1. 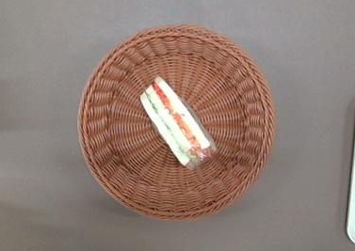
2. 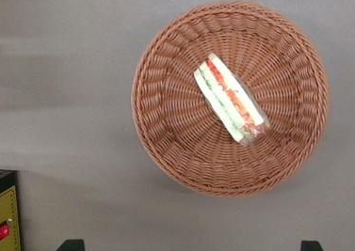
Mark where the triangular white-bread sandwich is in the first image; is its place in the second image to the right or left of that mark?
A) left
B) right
B
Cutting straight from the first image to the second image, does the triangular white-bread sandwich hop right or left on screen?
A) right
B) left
A
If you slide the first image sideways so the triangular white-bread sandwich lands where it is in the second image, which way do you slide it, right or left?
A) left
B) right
B
